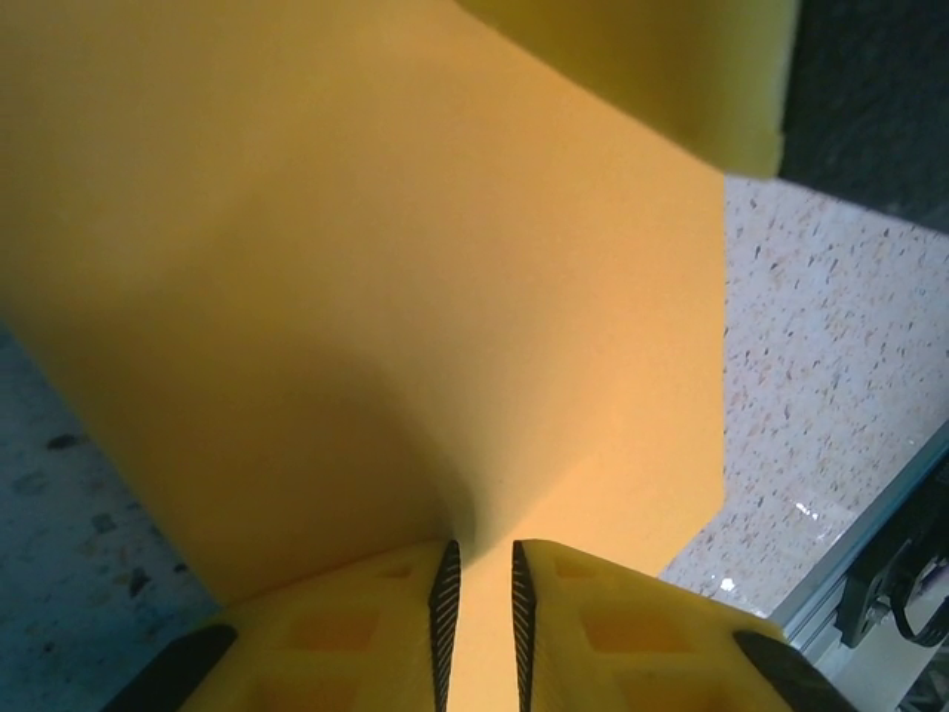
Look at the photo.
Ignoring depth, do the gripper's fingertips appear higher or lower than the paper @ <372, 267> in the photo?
lower
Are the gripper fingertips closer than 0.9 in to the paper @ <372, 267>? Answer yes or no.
no
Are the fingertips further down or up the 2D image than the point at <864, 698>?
up
